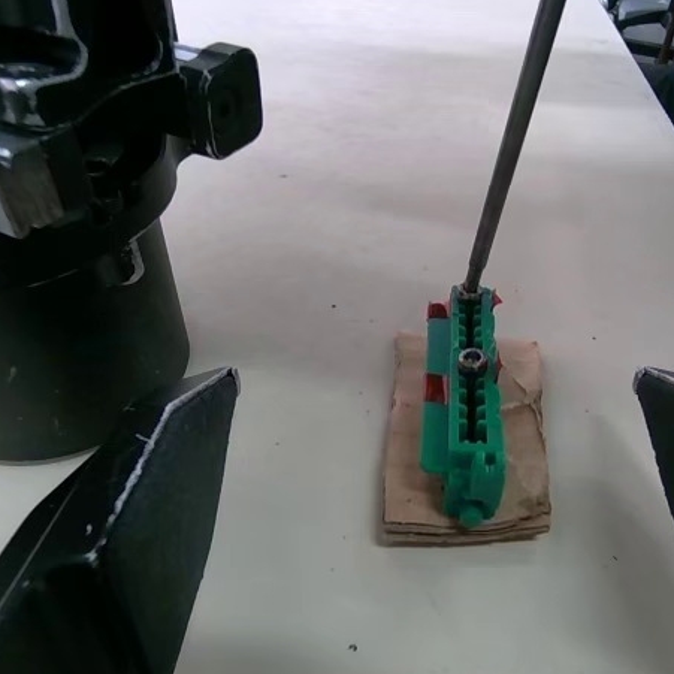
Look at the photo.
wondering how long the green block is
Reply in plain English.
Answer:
It's about 0.041 m long.
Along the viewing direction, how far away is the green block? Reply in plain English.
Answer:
Somewhere near 0.090 m.
